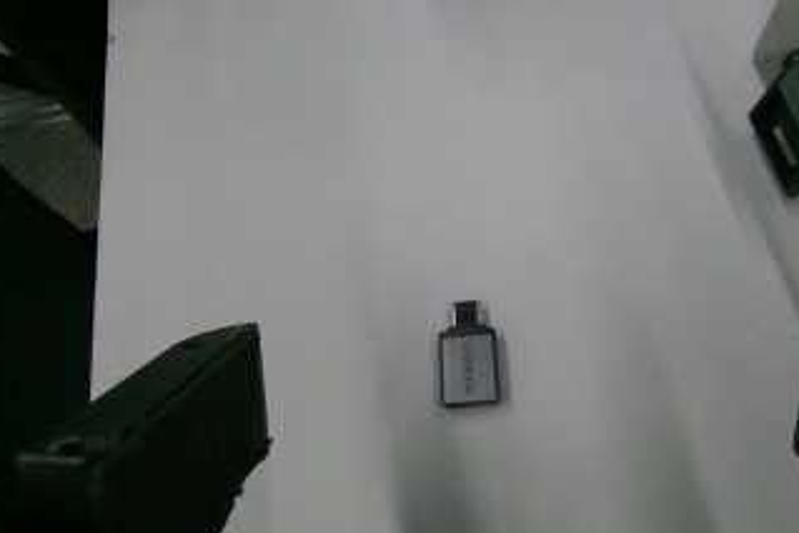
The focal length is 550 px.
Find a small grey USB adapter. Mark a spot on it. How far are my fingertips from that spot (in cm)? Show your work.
Where the fingertips would meet: at (517, 341), depth ~ 11.2 cm
Small grey USB adapter: at (467, 341), depth ~ 13.4 cm
Forward = object depth - fingertip depth = 13.4 - 11.2 = 2.2 cm
Right of the fingertips ~ -1.1 cm
Down from the fingertips ~ 0.2 cm
Straight-line distance = sqrt(forward**2 + right**2 + down**2) = sqrt(2.2**2 + (-1.1)**2 + 0.2**2) = 2.5 cm
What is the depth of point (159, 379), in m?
0.07
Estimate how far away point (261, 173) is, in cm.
16.5
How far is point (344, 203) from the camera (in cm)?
15.8
